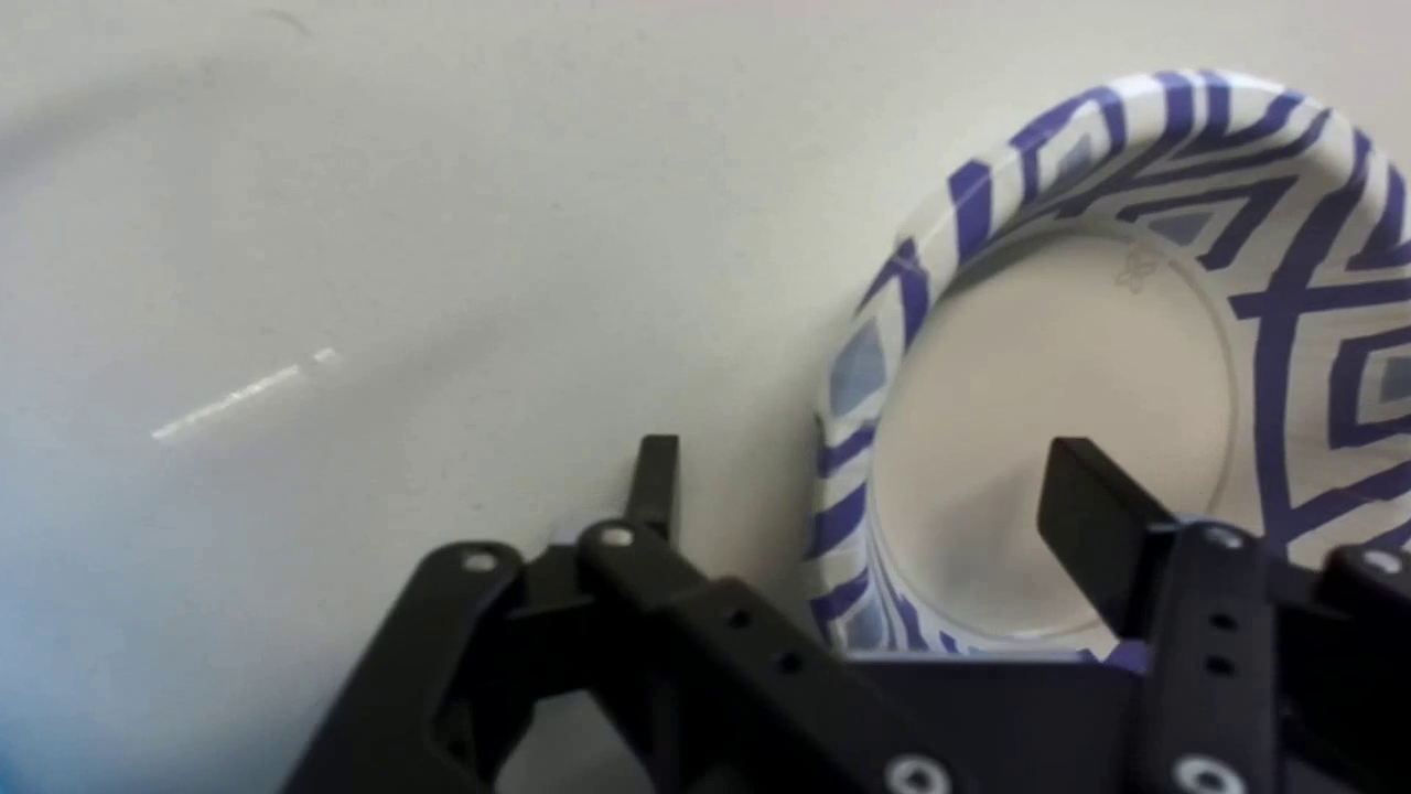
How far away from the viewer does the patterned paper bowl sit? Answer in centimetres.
16.5
